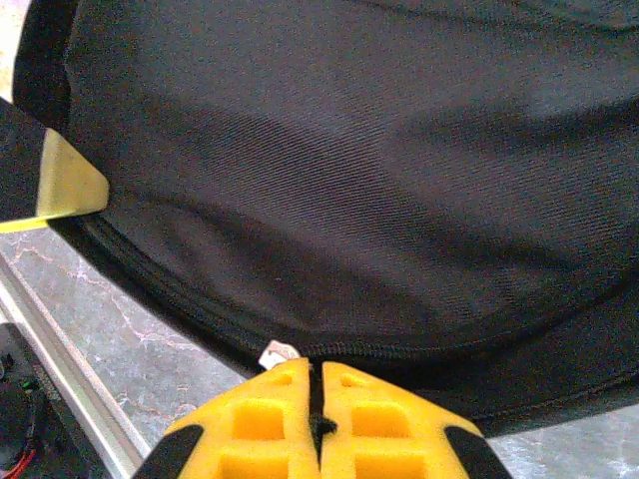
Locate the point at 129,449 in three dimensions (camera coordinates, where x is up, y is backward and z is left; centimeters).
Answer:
(-15.0, -27.1, 13.7)

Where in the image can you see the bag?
[349,180]

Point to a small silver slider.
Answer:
(278, 353)

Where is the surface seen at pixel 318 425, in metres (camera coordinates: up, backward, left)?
(-0.031, -0.064, 0.001)

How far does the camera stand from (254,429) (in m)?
0.07

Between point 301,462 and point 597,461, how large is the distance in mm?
155

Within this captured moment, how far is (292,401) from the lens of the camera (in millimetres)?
71

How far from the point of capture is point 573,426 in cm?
15.6

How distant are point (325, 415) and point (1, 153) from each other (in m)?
0.15

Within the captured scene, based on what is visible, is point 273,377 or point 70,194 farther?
point 70,194

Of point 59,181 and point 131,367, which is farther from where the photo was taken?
point 131,367

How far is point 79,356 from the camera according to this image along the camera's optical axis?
317mm

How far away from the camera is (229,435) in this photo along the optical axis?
62 mm

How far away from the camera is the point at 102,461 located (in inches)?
11.02

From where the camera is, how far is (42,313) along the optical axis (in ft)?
1.17

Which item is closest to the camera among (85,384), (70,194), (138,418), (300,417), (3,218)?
(300,417)

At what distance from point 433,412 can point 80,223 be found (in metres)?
0.18

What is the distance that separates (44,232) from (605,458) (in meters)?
0.46

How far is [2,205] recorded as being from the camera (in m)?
0.14
